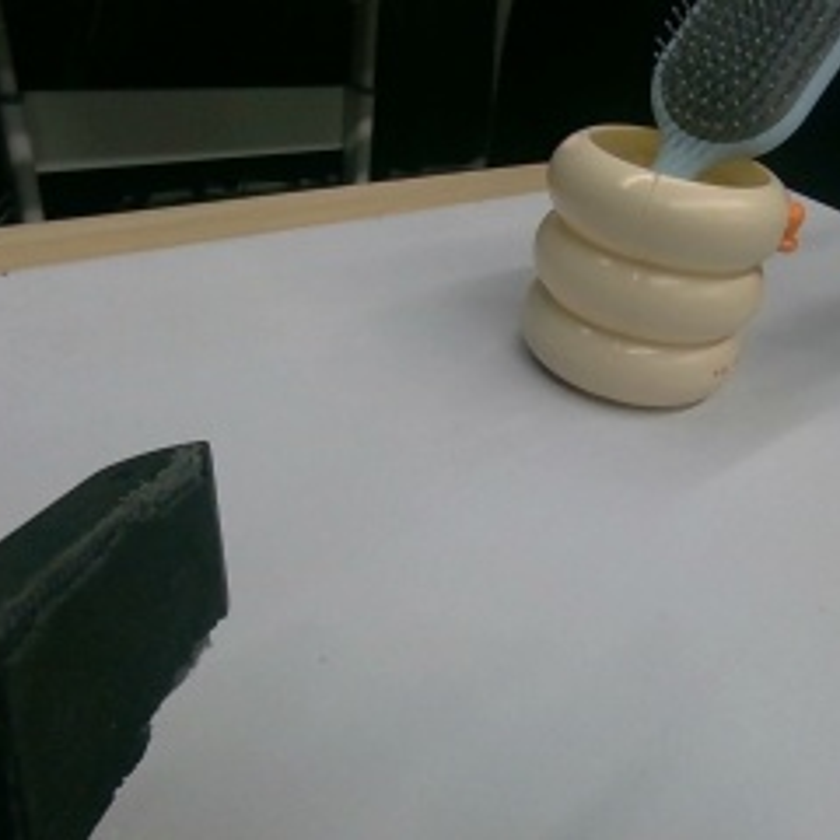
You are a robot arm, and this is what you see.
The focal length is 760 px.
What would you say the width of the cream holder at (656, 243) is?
Maybe 9.8 cm.
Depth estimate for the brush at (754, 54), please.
About 30.5 cm from the camera.
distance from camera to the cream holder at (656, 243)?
It's roughly 28.8 cm from the lens.
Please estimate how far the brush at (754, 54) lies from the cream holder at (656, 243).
Best guess: 9.3 cm.
